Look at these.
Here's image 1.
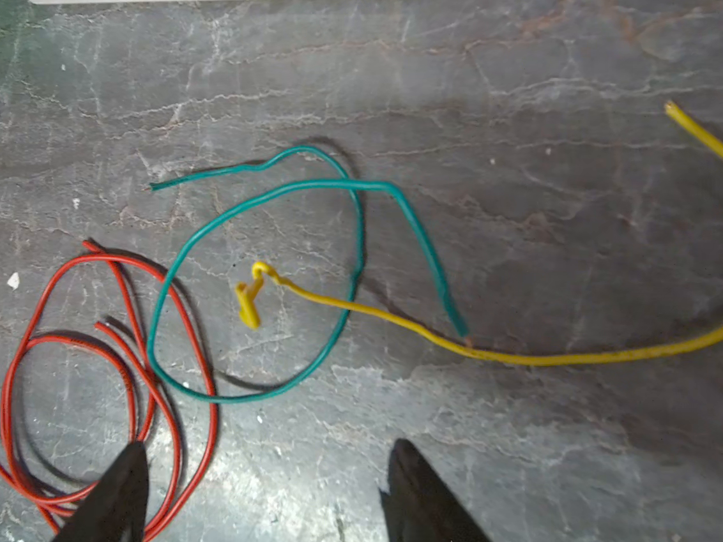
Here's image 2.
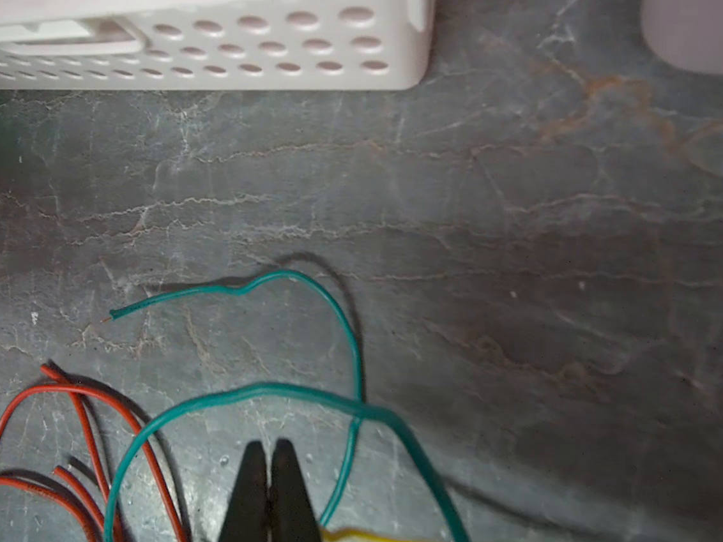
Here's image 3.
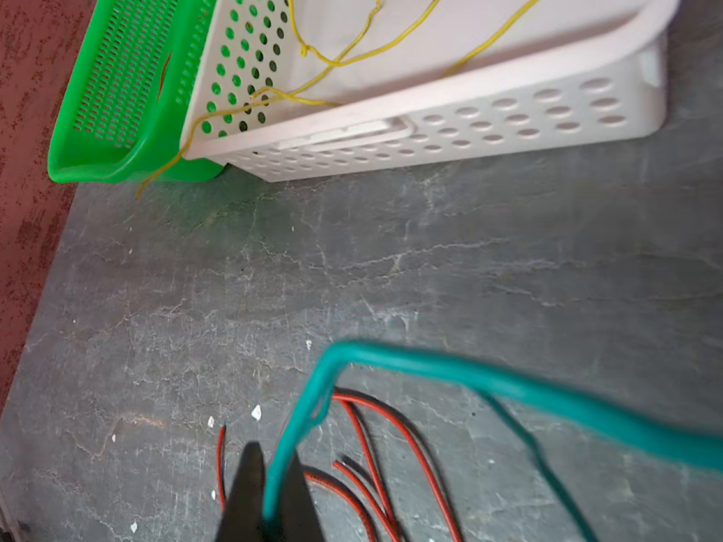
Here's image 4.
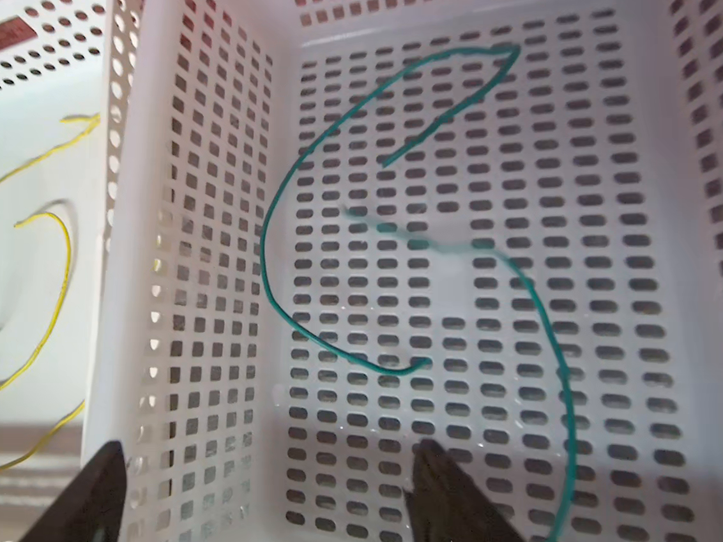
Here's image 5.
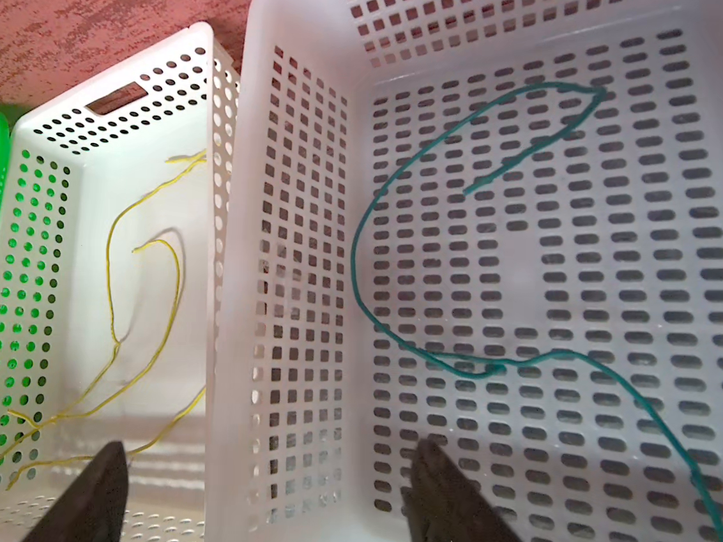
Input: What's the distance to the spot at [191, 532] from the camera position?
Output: Approximately 27.3 cm.
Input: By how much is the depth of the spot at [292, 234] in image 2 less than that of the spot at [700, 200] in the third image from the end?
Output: 3.3 cm.
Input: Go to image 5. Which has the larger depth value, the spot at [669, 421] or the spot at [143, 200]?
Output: The spot at [143, 200].
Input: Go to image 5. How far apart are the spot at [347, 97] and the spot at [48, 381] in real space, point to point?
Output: Approximately 36.4 cm.
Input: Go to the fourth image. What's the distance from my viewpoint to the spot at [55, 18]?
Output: Approximately 24.6 cm.
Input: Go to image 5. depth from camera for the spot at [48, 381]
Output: Approximately 36.4 cm.
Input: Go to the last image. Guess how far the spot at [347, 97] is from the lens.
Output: Approximately 30.9 cm.
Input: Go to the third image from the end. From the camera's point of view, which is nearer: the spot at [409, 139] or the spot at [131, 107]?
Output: The spot at [409, 139].
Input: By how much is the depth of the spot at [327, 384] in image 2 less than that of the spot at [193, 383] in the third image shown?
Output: 17.5 cm.
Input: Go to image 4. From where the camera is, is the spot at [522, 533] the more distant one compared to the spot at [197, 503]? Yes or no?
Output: Yes.
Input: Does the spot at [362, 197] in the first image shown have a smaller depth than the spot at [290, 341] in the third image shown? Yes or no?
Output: Yes.
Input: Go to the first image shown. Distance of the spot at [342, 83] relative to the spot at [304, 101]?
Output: Approximately 1.8 cm.
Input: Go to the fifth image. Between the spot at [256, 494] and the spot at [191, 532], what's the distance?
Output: Approximately 10.2 cm.
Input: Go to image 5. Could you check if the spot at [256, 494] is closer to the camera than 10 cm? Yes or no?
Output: No.
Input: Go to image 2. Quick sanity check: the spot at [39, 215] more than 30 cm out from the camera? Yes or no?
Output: No.
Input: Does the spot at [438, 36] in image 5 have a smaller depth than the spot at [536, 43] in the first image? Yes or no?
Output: No.
